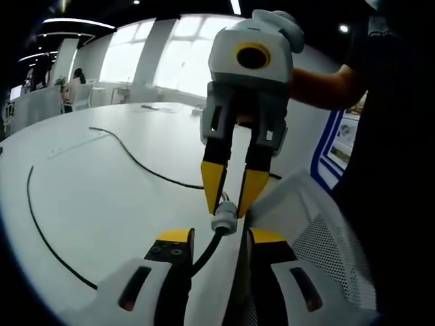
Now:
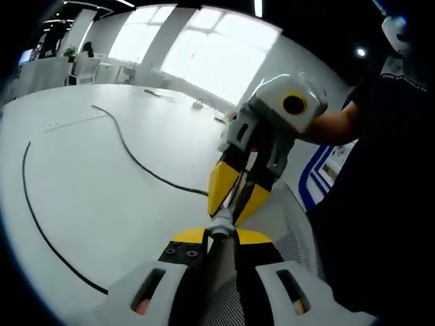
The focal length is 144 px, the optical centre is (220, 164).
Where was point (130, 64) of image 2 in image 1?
[123, 85]
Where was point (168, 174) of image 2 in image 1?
[180, 179]
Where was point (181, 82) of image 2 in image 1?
[176, 93]
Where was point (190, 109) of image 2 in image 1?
[190, 116]
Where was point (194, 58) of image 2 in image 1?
[184, 67]
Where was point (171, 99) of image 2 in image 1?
[169, 110]
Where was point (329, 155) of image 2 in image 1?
[335, 137]
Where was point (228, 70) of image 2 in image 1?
hidden
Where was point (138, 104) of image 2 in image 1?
[137, 119]
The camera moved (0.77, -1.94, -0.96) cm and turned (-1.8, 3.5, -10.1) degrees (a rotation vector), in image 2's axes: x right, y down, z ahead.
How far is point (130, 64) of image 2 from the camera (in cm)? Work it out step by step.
In image 1: (123, 85)
Lens distortion: too large to triangulate
Depth ≈ 245.6 cm
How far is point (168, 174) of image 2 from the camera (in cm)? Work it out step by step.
In image 1: (180, 179)
Lens distortion: small
Without the rotation = (180, 179) rotated by (1.8, -3.5, 10.1) degrees = (169, 167)
Disparity in y = 167 − 174 = -7 px, too small to triangulate
Depth ≈ 37.3 cm
